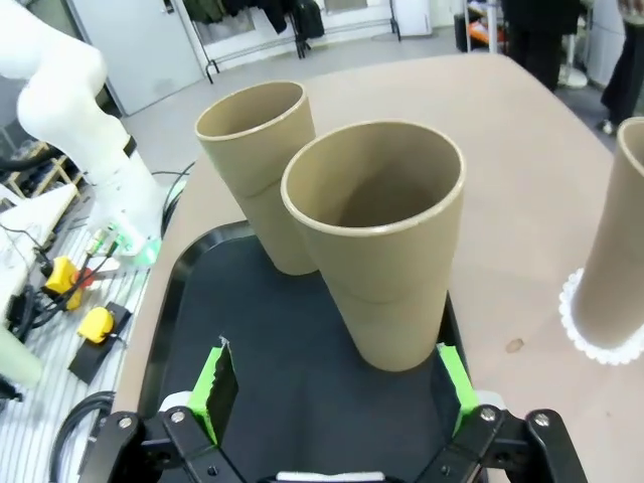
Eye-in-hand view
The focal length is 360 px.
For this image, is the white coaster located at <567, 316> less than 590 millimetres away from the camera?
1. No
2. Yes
2
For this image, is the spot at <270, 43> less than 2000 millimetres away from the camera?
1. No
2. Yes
1
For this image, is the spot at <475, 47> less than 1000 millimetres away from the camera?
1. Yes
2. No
2
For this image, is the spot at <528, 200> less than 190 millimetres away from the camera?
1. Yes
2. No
2
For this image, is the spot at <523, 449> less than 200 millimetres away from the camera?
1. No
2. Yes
2
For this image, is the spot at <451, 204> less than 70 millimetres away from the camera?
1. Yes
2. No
2
